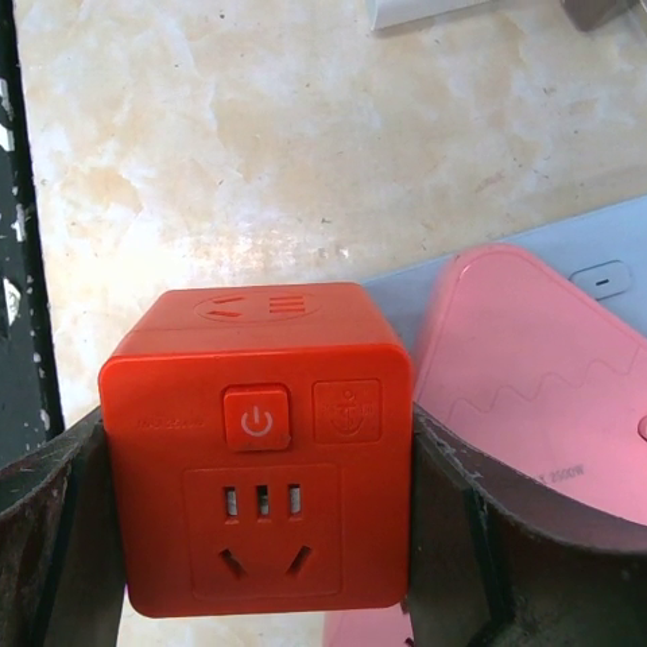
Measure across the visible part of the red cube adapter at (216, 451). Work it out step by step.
Actual size ≈ 5.7 cm
Edges: (111, 456), (410, 443)
Size in pixels = sqrt((410 - 111)^2 + (456 - 443)^2) = 299 px
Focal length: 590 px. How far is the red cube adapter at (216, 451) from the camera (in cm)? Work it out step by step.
Depth = focal length * actual size / size in pixels = 590 * 5.7 / 299 = 11.2 cm
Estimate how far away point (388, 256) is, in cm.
21.3
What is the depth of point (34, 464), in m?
0.098
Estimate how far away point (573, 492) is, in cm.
15.0
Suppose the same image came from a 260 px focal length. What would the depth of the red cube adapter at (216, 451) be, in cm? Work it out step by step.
Depth = focal length * actual size / size in pixels = 260 * 5.7 / 299 = 5.0 cm
